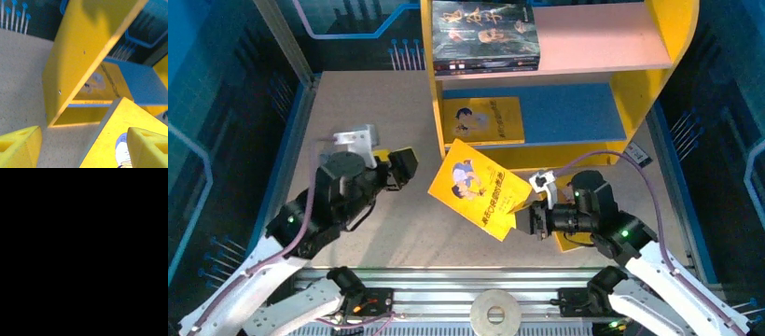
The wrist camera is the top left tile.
Checking: how far is the thin yellow book seen at x=106, y=84 from my camera right now? A rough figure will do.
Answer: About 39 centimeters from the camera.
Checking: how far is the held yellow book seen at x=110, y=140 from my camera right now? A rough figure will do.
Answer: About 21 centimeters from the camera.
To point the jaws dead-on at the held yellow book seen at x=110, y=140, how much should they move horizontally and vertically in the gripper's frame? A rough figure will do.
Answer: The move is 4 centimeters right and 10 centimeters down.
hmm, the thin yellow book seen at x=106, y=84... left of my hand or right?
Answer: Easy: right.
